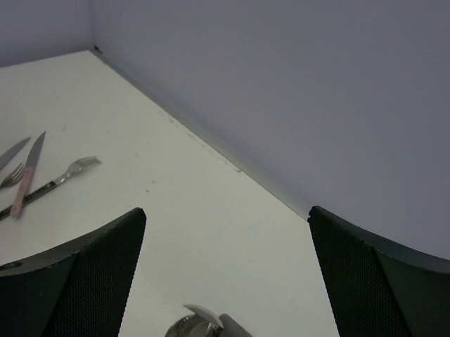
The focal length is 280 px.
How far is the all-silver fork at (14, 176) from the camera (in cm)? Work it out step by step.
Physical size: about 5.0 cm
Endpoints: (3, 187), (24, 168)
Size in the image = sqrt((24 - 3)^2 + (187 - 168)^2) = 28 px
Depth = focal length * physical size / size in the image = 280 * 5.0 / 28 = 50.0 cm
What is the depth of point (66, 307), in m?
0.076
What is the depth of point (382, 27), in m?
0.388
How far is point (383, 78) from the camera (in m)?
0.419
